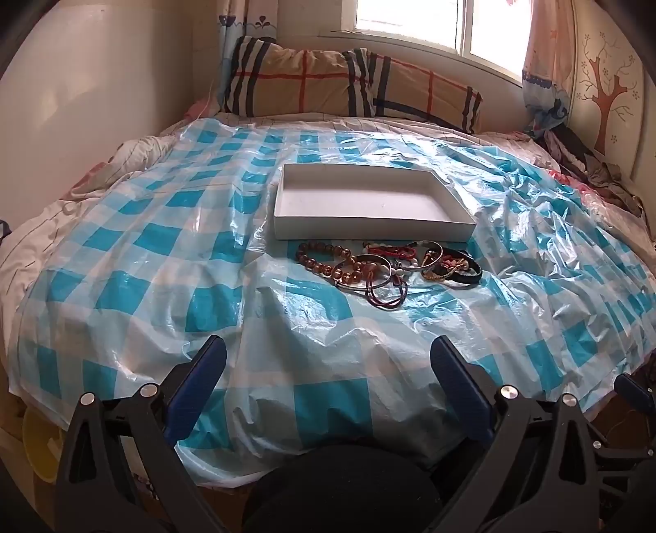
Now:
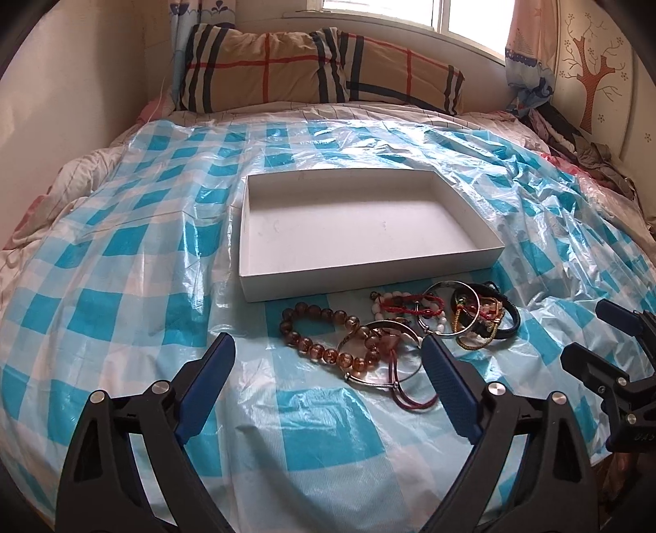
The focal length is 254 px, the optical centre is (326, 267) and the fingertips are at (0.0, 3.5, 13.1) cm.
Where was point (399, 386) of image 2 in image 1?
[371, 292]
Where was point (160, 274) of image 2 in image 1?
[212, 220]
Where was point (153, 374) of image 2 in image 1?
[201, 273]
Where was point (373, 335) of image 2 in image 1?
[359, 262]
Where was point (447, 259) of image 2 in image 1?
[424, 224]
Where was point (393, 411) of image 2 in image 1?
[365, 303]
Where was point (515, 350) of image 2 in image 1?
[473, 290]
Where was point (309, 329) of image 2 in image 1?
[316, 257]
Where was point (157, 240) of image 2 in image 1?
[211, 199]
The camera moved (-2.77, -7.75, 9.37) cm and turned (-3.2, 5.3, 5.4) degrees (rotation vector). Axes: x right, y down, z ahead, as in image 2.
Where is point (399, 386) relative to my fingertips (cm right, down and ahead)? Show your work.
Match in image 1: (371, 292)
Lens distortion: too large to triangulate
Depth by eye: about 16.1 cm
Right of the camera: about 5.2 cm
Down from the camera: about 8.5 cm
From the fingertips = (right, down, depth) - fingertips = (5.2, 8.5, 16.1) - (0.0, 3.5, 13.1) = (5.2, 5.0, 3.0) cm
Would the fingertips close on that exact spot? no
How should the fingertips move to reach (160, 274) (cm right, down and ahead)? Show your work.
Match in image 1: (212, 220)
Lens distortion: too large to triangulate
Depth by eye: about 22.5 cm
Right of the camera: about -17.5 cm
Down from the camera: about 0.7 cm
From the fingertips = (right, down, depth) - fingertips = (-17.5, 0.7, 22.5) - (0.0, 3.5, 13.1) = (-17.5, -2.8, 9.4) cm
Would the fingertips close on that exact spot? no
